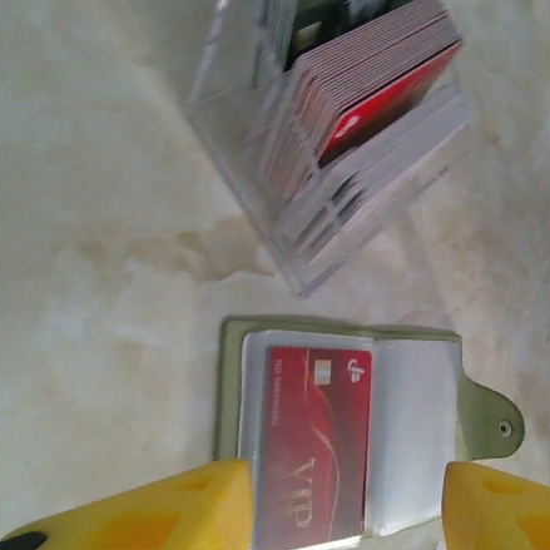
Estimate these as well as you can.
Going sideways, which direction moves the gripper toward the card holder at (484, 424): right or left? Right.
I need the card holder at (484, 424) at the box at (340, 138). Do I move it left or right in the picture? Left.
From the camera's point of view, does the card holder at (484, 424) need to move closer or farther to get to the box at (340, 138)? Closer.
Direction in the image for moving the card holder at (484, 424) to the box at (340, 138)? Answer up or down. Up.
